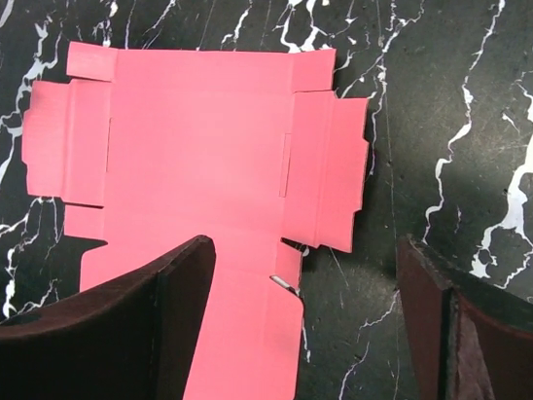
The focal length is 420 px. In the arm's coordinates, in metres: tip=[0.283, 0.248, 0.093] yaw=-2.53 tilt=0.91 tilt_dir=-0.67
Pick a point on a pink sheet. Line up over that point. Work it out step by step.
Pink sheet: pixel (188, 144)
Where the gripper would land: (345, 230)
Gap right in the picture ≈ -0.104 m
Gap up in the picture ≈ 0.047 m
Picture right, in the arm's axes = (cos(yaw), sin(yaw)) = (cos(-2.53), sin(-2.53)) = (-0.819, -0.574)
Picture up, in the arm's axes = (-sin(yaw), cos(yaw)) = (0.574, -0.819)
Move = gap right × picture right + gap up × picture up = -0.104 × (-0.819, -0.574) + 0.047 × (0.574, -0.819) = (0.112, 0.021) m
Goal = tip + move = (0.283, 0.248) + (0.112, 0.021) = (0.395, 0.269) m
Length of the move = √(0.112² + 0.021²) = 0.114 m
Lined up already (within 0.02 m)? 0.114 ≥ 0.02, so no
